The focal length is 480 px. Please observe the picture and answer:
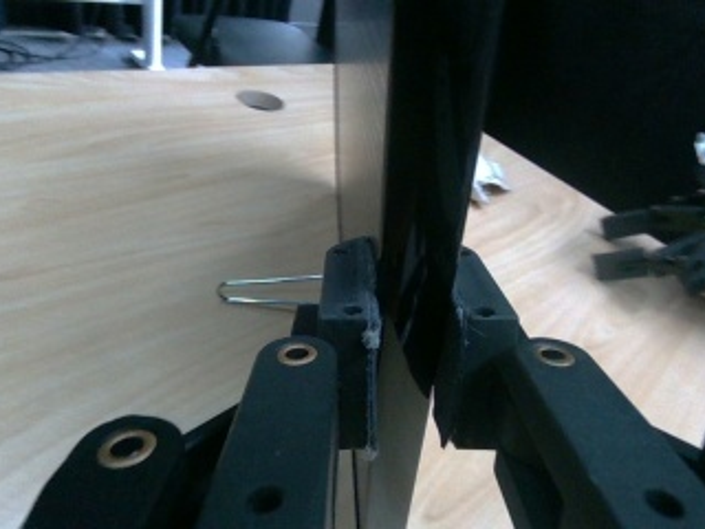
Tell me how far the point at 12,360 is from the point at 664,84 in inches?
50.91

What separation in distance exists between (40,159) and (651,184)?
123.8 cm

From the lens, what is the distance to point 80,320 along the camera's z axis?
0.790 ft

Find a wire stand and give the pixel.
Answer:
(265, 292)

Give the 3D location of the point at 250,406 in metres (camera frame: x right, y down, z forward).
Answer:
(-0.013, 0.018, 0.062)

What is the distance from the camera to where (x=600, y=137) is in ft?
3.916

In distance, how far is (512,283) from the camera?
0.369m

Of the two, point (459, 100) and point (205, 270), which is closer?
point (459, 100)

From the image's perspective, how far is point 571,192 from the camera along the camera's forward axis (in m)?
0.534

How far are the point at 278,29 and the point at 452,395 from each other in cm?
133.6

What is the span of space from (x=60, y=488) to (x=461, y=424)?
0.194 feet

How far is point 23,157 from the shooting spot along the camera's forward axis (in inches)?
12.84

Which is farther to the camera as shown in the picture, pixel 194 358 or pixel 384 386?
pixel 194 358

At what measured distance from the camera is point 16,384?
208 millimetres

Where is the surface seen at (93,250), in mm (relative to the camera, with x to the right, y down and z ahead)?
(-152, -8, 280)

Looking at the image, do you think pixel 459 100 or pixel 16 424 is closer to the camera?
pixel 459 100

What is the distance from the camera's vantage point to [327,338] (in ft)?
0.262

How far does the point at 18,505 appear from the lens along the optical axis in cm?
17.5
